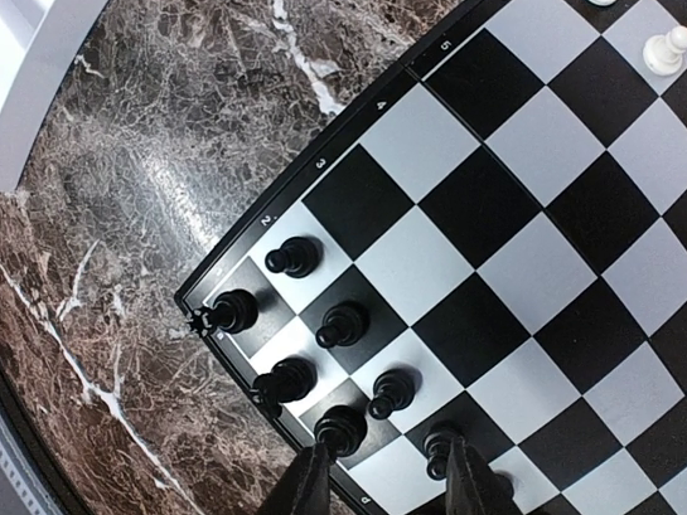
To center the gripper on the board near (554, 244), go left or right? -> right
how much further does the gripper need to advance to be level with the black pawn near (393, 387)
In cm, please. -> approx. 5.2 centimeters
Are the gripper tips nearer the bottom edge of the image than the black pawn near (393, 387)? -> yes
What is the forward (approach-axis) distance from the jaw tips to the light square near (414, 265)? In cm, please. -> approx. 7.5 centimeters
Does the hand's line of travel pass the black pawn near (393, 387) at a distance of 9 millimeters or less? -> no
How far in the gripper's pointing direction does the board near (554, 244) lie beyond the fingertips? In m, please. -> approx. 0.068 meters
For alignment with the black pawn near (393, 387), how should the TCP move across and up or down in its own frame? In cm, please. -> 0.2 centimeters right, then 2.3 centimeters down
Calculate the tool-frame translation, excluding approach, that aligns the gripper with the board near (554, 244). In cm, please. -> 5.8 centimeters right, then 2.6 centimeters up
